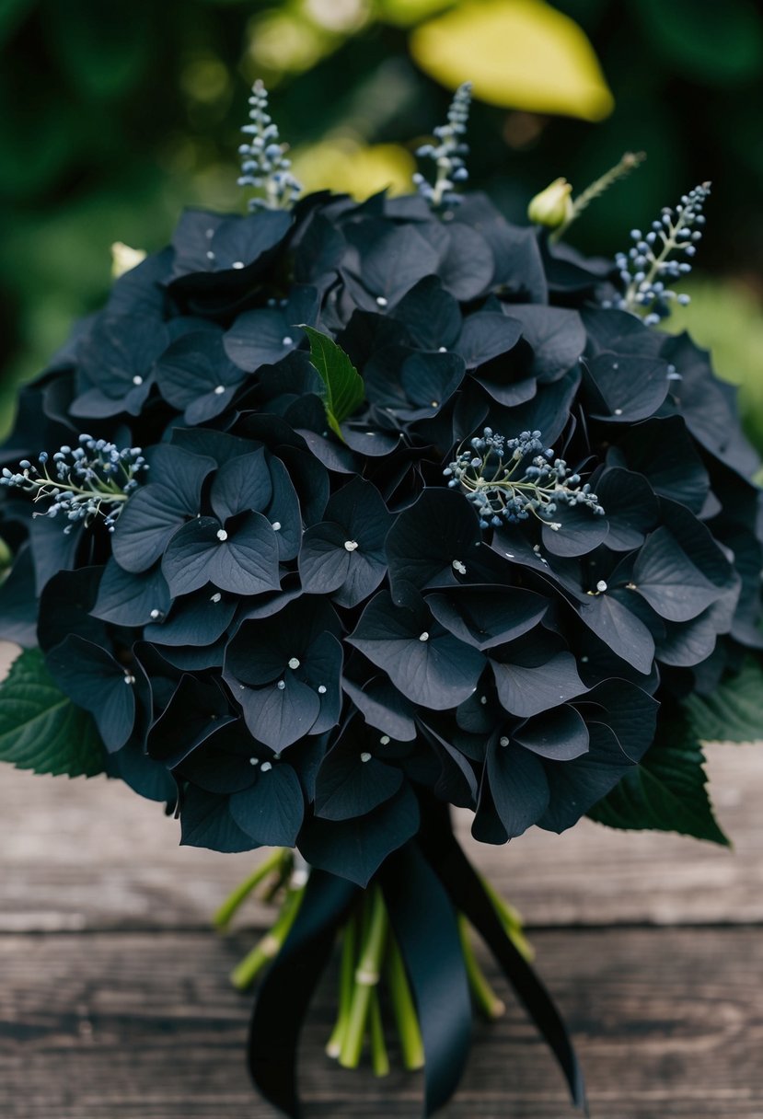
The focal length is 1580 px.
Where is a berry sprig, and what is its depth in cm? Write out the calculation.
Pixel: (517, 480)
Opposite edges: (449, 465), (597, 501)
Apparent size = sqrt((597 - 449)^2 + (501 - 465)^2) = 152 px
Real size: about 4.8 cm
Distance = focal length * real size / apparent size = 1580 * 4.8 / 152 = 49.9 cm
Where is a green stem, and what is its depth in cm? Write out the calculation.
Pixel: (366, 978)
Opposite edges: (348, 1067), (377, 886)
Apparent size = sqrt((377 - 348)^2 + (1067 - 886)^2) = 183 px
Real size: about 7.0 cm
Distance = focal length * real size / apparent size = 1580 * 7.0 / 183 = 60.4 cm
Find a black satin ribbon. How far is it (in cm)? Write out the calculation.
Pixel: (497, 940)
Opposite edges: (421, 806), (586, 1114)
Apparent size = sqrt((586 - 421)^2 + (1114 - 806)^2) = 349 px
Real size: about 13.1 cm
Distance = focal length * real size / apparent size = 1580 * 13.1 / 349 = 59.3 cm
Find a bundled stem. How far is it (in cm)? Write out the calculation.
Pixel: (364, 966)
Opposite edges: (221, 905), (493, 1020)
Apparent size = sqrt((493 - 221)^2 + (1020 - 905)^2) = 295 px
Real size: about 11.7 cm
Distance = focal length * real size / apparent size = 1580 * 11.7 / 295 = 62.7 cm
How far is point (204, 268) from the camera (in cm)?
56.4
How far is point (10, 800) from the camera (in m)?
0.711
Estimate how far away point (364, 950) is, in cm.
61.3
